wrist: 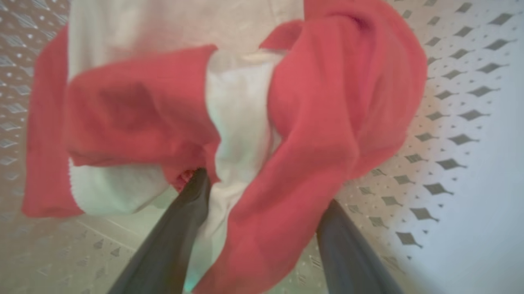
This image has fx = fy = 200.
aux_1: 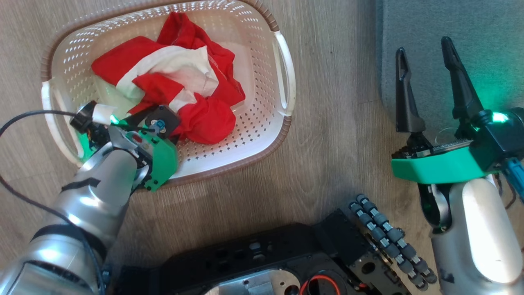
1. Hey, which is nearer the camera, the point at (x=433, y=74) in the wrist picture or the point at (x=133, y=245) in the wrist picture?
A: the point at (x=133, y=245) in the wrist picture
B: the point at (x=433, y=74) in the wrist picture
B: the point at (x=433, y=74) in the wrist picture
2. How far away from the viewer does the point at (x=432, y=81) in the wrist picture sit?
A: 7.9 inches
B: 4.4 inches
B: 4.4 inches
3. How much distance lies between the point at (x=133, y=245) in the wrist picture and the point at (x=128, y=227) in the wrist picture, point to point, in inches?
0.6 inches
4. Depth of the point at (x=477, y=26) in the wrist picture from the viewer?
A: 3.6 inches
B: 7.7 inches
A: 3.6 inches
